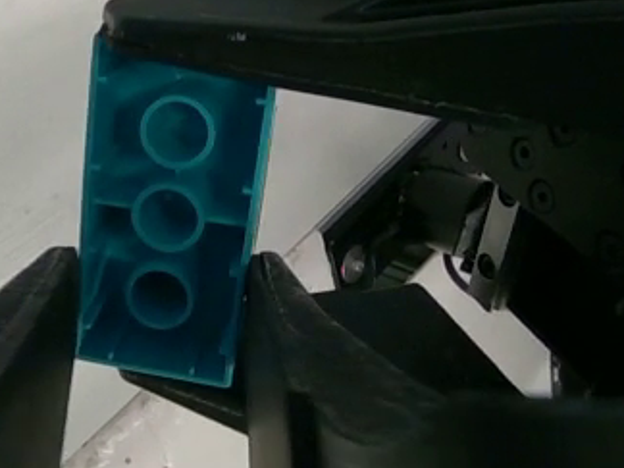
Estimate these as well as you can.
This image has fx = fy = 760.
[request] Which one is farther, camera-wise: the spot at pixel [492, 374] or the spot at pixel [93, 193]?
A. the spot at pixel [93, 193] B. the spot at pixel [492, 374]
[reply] B. the spot at pixel [492, 374]
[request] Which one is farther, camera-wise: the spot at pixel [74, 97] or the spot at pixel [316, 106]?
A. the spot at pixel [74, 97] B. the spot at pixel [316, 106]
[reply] B. the spot at pixel [316, 106]
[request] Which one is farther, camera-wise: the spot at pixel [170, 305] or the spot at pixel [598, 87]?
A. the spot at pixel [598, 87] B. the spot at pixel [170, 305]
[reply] B. the spot at pixel [170, 305]
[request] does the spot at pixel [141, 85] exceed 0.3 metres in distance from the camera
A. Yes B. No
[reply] B. No
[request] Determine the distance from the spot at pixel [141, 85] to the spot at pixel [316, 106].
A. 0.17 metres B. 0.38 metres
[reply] B. 0.38 metres
